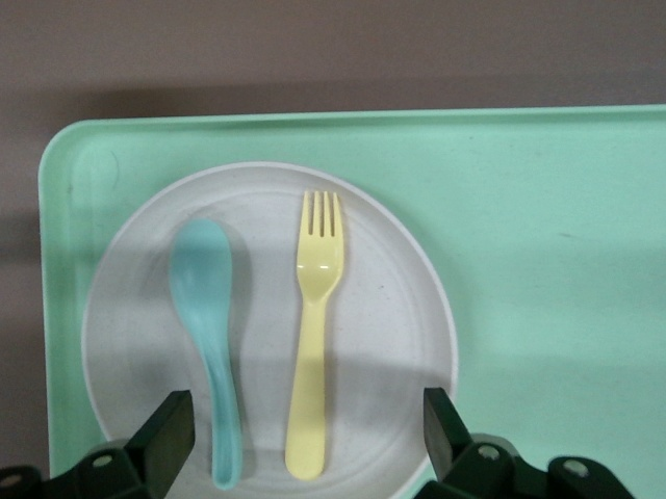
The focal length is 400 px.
Input: Find the distance between point (436, 127) and the camera. Measure in centimeters. Round it. Number only.
Output: 21
Input: Estimate, in the real 3D scene, the distance from point (436, 127) to the fork @ (314, 333). Measure in centimeters. Round it. Number only.
Output: 13
Input: How far away does the fork @ (314, 333) sit from the point where this was shot? Measure in centimeters. Round it. Number only.
Output: 22
Input: how far apart the spoon @ (209, 301) and point (354, 395)
Measure in centimeters. Round it. Number only.
Output: 9
Input: What's the range from the camera to point (119, 438)? Measure in centimeters. Round it. Number only.
Output: 22
Input: distance camera the spoon @ (209, 301)
Measure in centimeters. Round it. Number only.
Output: 21
Input: Could you estimate how far point (582, 236) is from the camera? Measure in centimeters. Round it. Number only.
Output: 21
